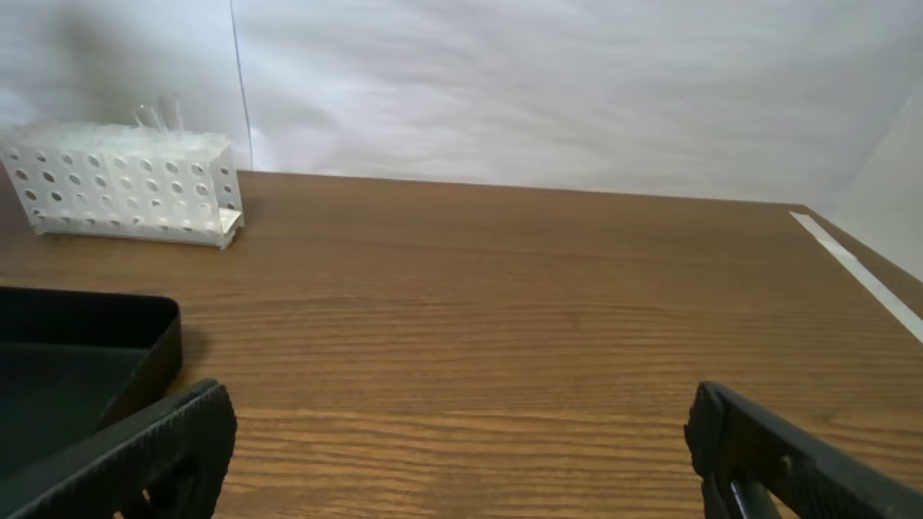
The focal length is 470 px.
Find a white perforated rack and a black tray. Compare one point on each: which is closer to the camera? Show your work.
White perforated rack: at (110, 180), depth ~ 41.4 cm
Black tray: at (91, 353), depth ~ 33.0 cm
Comparison: 33.0 < 41.4
Closer: black tray
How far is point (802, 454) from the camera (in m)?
0.070
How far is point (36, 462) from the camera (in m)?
0.257
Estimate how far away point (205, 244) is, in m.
0.456
